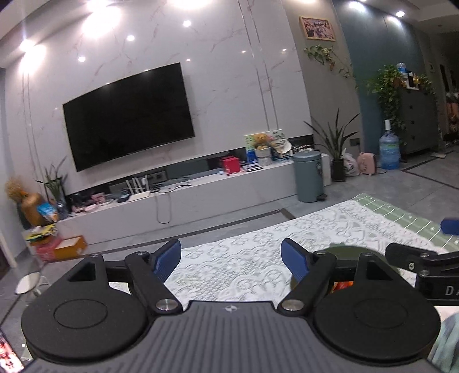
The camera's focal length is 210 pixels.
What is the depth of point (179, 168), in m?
2.021
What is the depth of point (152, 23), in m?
1.517
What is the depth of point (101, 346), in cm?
3.6
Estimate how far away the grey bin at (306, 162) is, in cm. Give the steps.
Real size: about 43.2 cm
Edges: (306, 151), (311, 202)
Size in pixels = sqrt((311 - 306)^2 + (202 - 151)^2) = 51 px
Distance from the camera = focal length * real size / size in pixels = 210 * 43.2 / 51 = 177.9 cm
